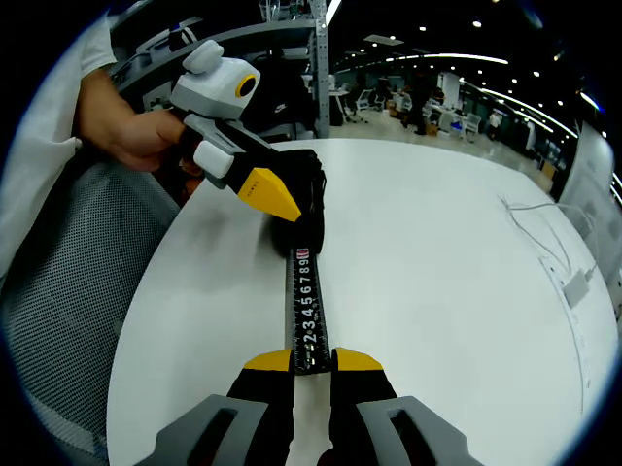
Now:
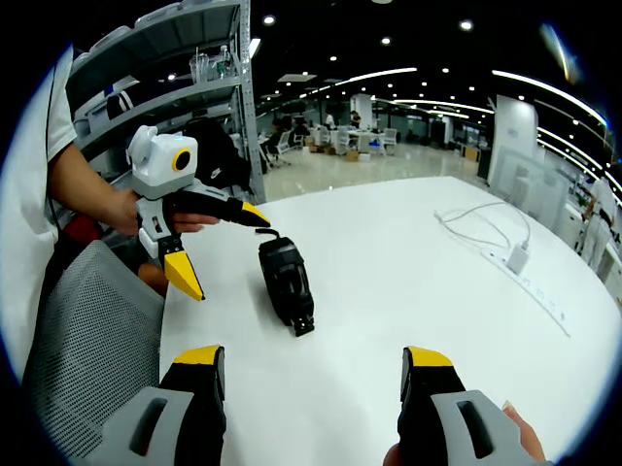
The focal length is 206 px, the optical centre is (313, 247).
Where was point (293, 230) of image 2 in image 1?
[337, 163]
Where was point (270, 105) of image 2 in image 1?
[354, 62]
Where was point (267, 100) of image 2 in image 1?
[351, 56]
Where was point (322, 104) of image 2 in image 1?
[408, 72]
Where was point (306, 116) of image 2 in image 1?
[391, 81]
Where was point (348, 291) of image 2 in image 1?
[374, 238]
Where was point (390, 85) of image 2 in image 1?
[480, 72]
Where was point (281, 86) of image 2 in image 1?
[367, 46]
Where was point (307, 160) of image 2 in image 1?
[385, 123]
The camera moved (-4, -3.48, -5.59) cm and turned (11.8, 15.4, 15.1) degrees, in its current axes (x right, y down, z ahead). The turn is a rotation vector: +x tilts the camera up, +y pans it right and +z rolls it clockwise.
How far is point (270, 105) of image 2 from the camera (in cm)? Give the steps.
In image 1: (354, 62)
Lens distortion: too large to triangulate
Depth by eye ≈ 431.4 cm
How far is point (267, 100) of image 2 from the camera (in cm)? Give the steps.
In image 1: (351, 56)
Lens distortion: too large to triangulate
Depth by eye ≈ 423.4 cm
